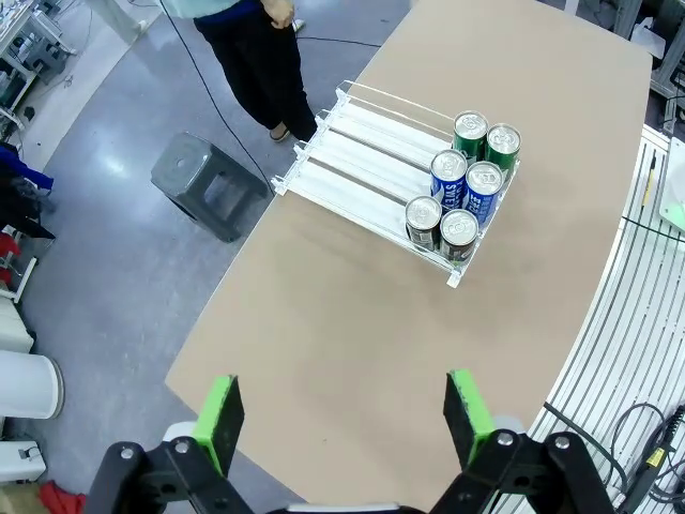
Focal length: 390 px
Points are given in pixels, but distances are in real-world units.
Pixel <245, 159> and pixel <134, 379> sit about 1.3 meters from each other.
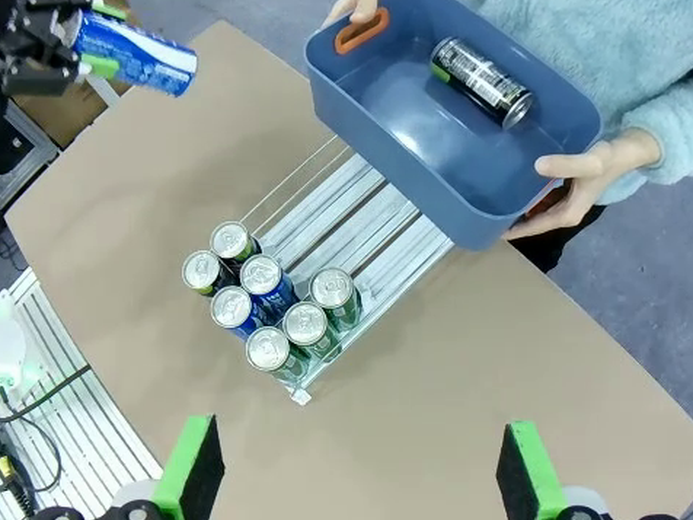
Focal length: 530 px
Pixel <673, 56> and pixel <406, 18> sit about 0.3 meters from each other.
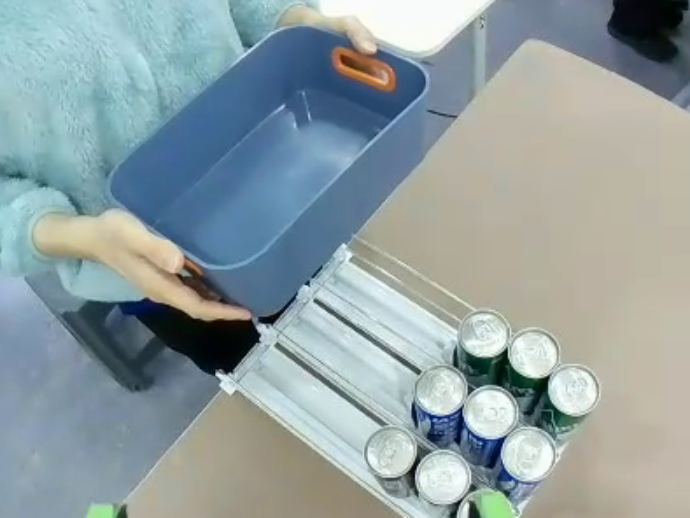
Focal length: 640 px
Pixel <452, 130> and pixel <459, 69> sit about 1.4 meters from each other.
